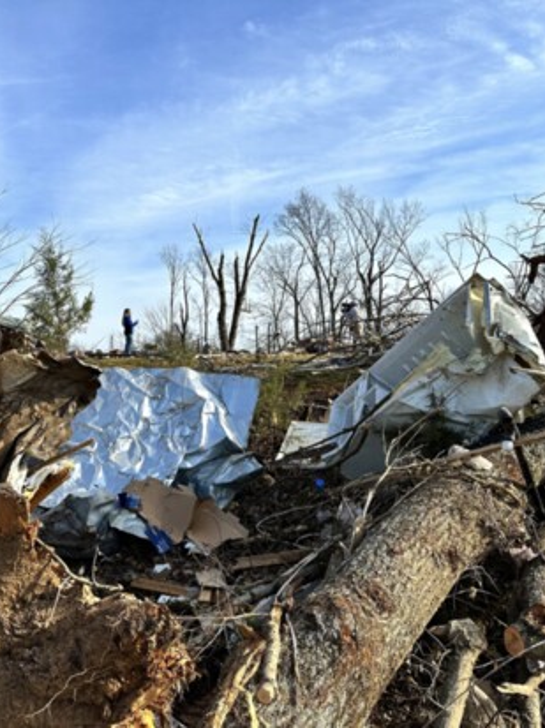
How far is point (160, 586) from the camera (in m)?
3.781
